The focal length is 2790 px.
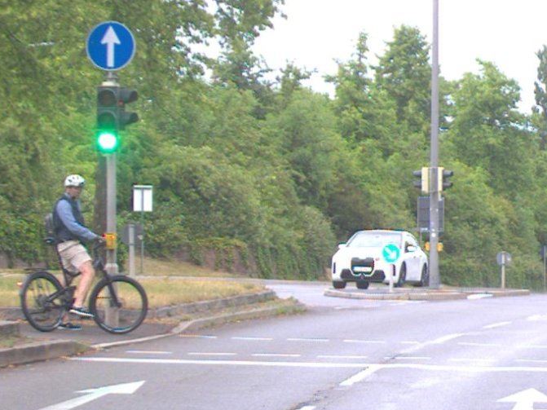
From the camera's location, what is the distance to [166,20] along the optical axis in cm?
3676

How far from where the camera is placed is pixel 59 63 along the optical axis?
126 ft

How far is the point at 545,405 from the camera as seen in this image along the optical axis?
2202cm

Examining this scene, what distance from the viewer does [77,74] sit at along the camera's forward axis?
1660 inches

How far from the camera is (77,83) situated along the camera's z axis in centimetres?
3843

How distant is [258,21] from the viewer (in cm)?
4243

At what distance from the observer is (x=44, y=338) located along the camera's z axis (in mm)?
28617
